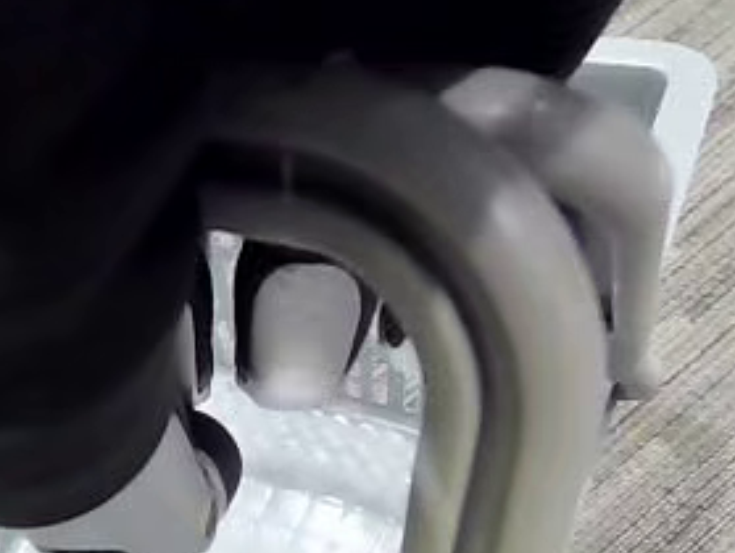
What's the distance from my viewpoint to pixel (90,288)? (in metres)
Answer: Close to 0.059 m.
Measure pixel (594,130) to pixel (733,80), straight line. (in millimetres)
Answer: My estimate is 822 mm.
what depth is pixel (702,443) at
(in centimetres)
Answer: 60.6 cm from the camera.
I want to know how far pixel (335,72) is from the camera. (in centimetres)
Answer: Somewhere near 6.6 cm.
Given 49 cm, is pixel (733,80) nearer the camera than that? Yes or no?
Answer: no
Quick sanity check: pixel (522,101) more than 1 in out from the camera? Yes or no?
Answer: yes
